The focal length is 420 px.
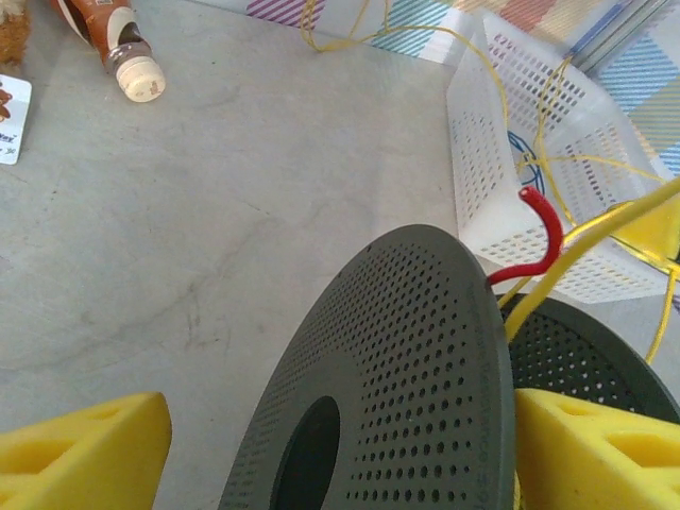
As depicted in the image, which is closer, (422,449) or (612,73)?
(422,449)

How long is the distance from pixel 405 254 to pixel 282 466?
8.4 centimetres

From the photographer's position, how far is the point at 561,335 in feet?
0.573

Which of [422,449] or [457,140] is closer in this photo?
[422,449]

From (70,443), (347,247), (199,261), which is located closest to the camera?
(70,443)

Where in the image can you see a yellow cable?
[594, 230]

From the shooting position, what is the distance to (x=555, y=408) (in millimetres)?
79

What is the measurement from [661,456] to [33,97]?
0.370 metres

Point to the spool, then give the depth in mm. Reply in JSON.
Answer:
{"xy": [413, 351], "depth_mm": 105}

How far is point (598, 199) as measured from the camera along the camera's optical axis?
0.535m

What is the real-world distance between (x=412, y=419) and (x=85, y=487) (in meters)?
0.063

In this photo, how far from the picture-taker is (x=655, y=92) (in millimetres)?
664

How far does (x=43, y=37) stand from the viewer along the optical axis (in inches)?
12.39

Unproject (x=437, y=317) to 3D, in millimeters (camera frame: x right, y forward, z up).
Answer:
(25, 103, -15)

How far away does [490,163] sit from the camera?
38.1 cm

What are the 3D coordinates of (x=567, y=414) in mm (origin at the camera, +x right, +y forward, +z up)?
(43, 76, -29)

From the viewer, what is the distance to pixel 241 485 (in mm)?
165

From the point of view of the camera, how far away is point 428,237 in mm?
127

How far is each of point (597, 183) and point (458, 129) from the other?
21.7cm
